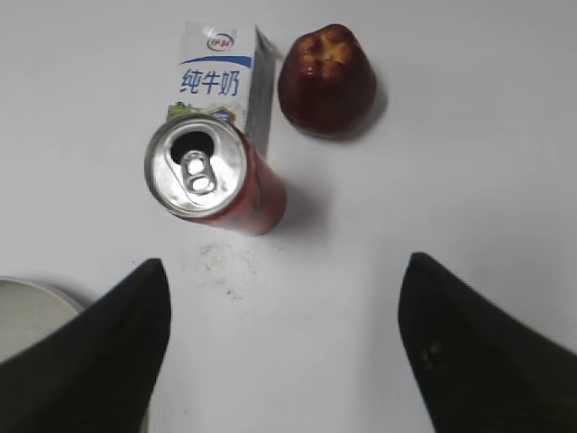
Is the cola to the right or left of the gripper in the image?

left

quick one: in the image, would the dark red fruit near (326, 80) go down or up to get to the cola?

down

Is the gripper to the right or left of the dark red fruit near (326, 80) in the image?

left

